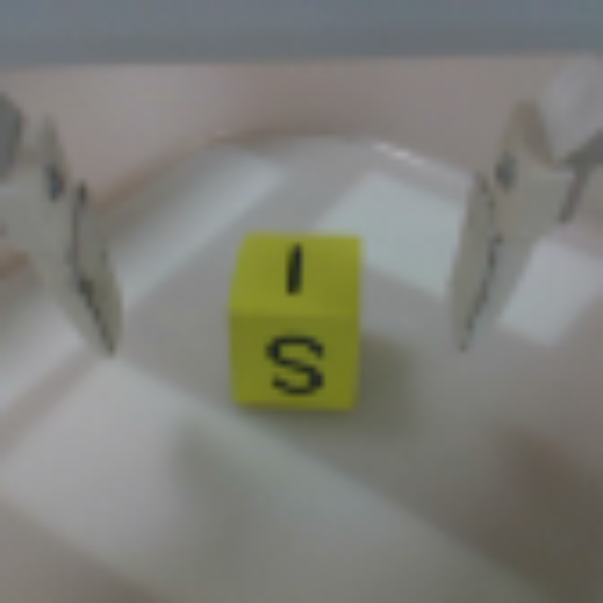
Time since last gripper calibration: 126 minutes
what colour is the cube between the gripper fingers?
yellow
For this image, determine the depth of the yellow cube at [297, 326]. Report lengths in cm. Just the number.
17.5
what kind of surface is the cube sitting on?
It's on a pale, smooth surface with a curved edge and patches of light across it.
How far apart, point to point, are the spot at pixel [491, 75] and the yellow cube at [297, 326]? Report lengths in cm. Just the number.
14.7
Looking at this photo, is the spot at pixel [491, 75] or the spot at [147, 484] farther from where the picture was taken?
spot at pixel [491, 75]
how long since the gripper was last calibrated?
126 minutes
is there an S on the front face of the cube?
yes, there is
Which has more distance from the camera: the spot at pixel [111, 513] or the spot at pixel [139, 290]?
spot at pixel [139, 290]
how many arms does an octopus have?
eight
